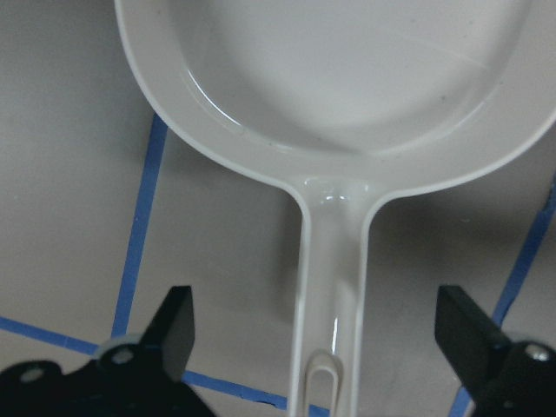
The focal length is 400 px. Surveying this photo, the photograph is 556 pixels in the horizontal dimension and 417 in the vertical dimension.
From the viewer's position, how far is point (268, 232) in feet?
0.80

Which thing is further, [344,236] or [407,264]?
[407,264]

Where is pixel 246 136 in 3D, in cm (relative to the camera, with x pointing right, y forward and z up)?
(-1.9, 21.8, 3.8)

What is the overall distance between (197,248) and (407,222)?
0.13 meters

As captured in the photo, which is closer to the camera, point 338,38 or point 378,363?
point 338,38

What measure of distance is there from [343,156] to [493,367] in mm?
132

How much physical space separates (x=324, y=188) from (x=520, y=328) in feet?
0.51

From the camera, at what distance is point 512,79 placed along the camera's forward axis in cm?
20.2

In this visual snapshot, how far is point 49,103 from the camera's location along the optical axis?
237mm

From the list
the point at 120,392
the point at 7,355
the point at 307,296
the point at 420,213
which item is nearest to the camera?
the point at 120,392

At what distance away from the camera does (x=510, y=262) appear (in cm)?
23.8

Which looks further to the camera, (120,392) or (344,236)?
(344,236)

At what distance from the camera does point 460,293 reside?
139 millimetres

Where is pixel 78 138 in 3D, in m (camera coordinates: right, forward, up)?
(-0.122, 0.241, 0.042)

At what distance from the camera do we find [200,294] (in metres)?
0.25

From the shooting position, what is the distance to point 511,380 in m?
0.10

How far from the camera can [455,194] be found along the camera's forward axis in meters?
0.23

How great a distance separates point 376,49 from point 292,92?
0.05 metres

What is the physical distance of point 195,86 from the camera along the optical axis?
21.4 cm

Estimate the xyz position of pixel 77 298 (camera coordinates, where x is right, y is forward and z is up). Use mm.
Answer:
(-130, 255, -58)

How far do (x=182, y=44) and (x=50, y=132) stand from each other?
0.10 metres

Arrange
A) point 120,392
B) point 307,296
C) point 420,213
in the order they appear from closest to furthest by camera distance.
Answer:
point 120,392 < point 307,296 < point 420,213

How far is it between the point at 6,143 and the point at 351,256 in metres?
0.21
